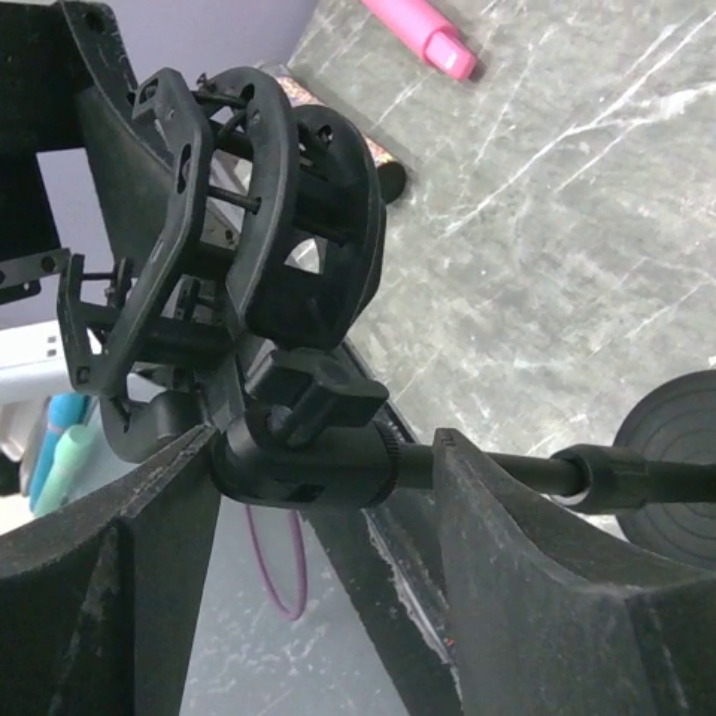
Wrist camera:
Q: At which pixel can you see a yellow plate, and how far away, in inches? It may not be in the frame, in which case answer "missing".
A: missing
Q: Along the viewing direction, how far away is the swivel joint near (303, 455)? No need to be exact. It may not be in the frame, in which case answer "missing".
A: 5 in
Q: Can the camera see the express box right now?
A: nope
